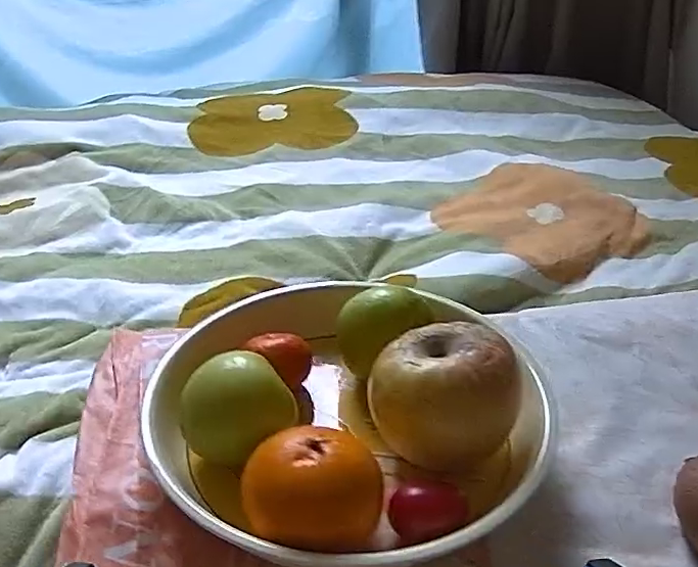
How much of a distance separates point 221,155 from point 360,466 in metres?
0.886

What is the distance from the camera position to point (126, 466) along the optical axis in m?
0.358

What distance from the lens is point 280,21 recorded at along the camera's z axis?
1.637 meters

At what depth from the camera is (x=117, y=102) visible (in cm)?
130.0

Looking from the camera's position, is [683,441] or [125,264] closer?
[683,441]

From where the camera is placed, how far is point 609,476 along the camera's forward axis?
0.371 metres

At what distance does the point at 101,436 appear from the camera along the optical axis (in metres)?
0.379

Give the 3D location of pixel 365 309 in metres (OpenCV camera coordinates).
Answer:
(0.009, 0.014, 0.405)

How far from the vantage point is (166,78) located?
1622mm

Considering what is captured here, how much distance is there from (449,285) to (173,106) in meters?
0.676

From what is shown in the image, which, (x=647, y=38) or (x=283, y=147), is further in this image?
(x=647, y=38)

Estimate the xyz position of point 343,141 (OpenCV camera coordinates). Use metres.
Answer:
(-0.008, -0.220, 1.163)

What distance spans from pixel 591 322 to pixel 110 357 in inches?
12.08

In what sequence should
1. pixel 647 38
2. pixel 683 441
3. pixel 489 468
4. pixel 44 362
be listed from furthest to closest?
pixel 647 38, pixel 44 362, pixel 683 441, pixel 489 468

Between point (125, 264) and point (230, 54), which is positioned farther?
point (230, 54)

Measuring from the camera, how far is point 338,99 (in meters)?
1.273

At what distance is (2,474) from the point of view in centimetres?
60.3

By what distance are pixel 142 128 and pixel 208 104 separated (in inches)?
5.57

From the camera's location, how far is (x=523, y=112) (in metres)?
1.285

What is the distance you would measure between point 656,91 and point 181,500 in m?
1.611

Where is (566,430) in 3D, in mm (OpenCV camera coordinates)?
(119, 78, 399)

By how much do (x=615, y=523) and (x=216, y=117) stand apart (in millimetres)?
1025

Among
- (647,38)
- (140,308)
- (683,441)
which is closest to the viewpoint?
(683,441)
